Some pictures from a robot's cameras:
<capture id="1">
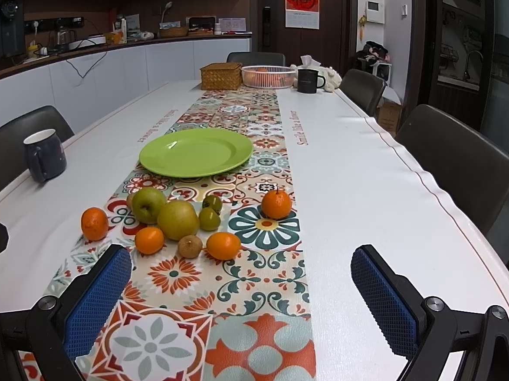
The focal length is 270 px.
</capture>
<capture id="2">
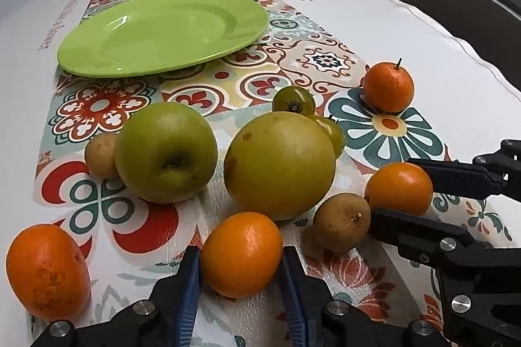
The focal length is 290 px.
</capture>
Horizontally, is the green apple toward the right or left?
left
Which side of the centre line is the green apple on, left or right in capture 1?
left
